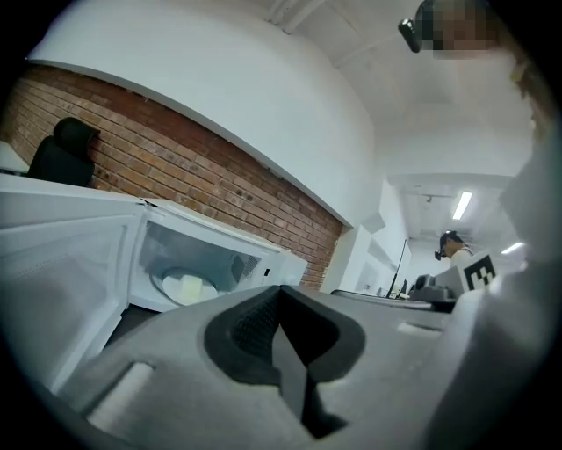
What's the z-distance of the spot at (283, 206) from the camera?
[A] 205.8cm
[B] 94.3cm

[B] 94.3cm

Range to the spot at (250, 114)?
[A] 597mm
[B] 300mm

[A] 597mm

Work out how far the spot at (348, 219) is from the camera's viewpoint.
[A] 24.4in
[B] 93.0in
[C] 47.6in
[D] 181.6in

[C] 47.6in

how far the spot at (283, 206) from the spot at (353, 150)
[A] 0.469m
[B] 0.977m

[B] 0.977m

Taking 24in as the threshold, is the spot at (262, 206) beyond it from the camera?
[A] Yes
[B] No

[A] Yes

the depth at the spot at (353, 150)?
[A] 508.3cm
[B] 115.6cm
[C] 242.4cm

[B] 115.6cm

